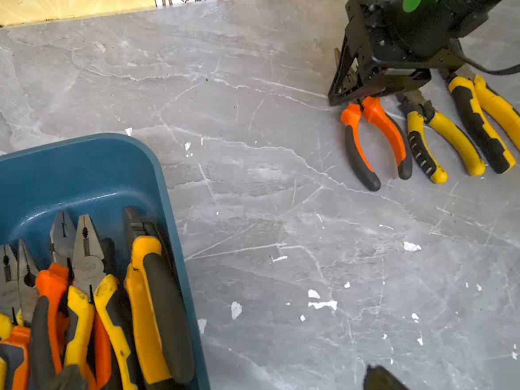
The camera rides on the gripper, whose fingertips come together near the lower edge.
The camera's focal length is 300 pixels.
Relative to my fingertips, how far to the side is the dark teal plastic storage box @ column 97, row 174?
From here, 11.0 centimeters left.

For the orange-handled pliers @ column 367, row 109, what's the left/right correction for the gripper?
It comes to 15.8 centimeters right.

fingertips to the dark teal plastic storage box @ column 97, row 174, forward component along the tool axis only?
19.1 centimeters along the approach axis.

What vertical offset, in the gripper frame, lies between the orange-handled pliers @ column 367, row 109 and the gripper's approach axis?
Moving 3.8 centimeters up aligns it.

Is the orange-handled pliers @ column 367, row 109 still farther away than 50 centimeters along the line the tool tip is pointing? Write 1 for yes and 0 for no.
0

